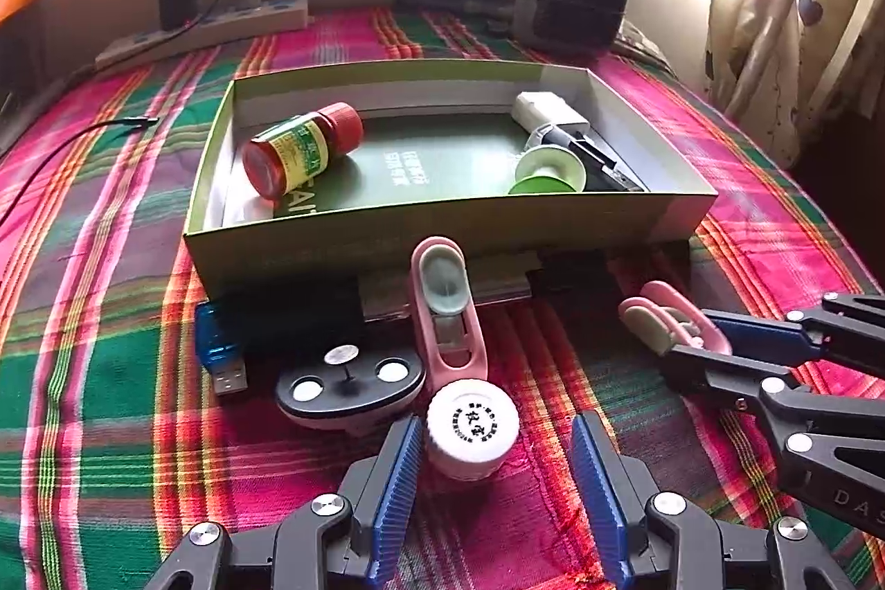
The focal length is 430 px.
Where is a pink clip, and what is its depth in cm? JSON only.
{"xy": [446, 321], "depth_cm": 13.1}
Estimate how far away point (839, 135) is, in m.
0.650
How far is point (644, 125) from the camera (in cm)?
23.5
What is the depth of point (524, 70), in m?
0.255
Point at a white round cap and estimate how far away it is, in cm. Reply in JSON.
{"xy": [473, 422], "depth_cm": 11.8}
